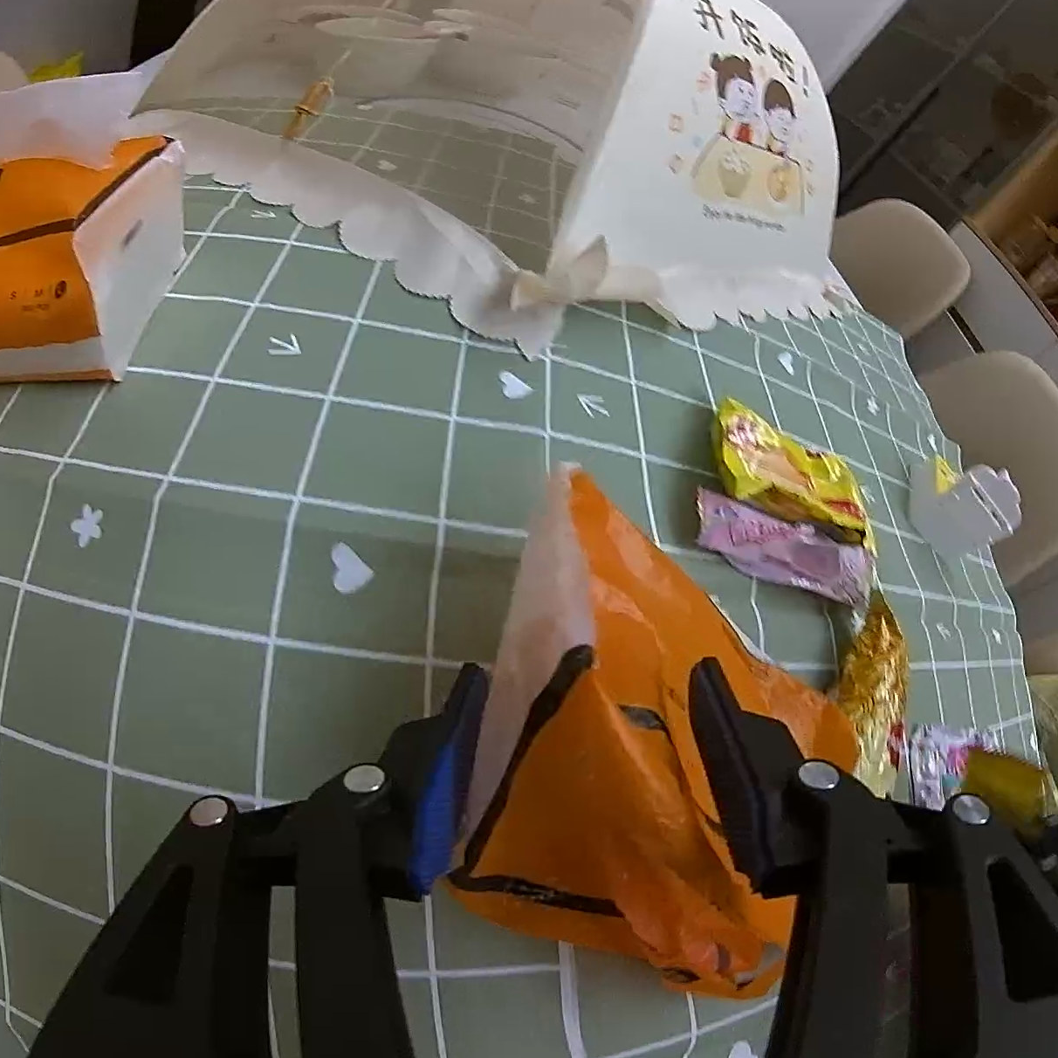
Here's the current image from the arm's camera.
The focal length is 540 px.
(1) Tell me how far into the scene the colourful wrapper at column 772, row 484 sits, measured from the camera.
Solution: 22.7 cm
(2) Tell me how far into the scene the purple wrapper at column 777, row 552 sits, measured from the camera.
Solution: 22.5 cm
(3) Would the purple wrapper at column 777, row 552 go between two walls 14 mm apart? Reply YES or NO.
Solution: NO
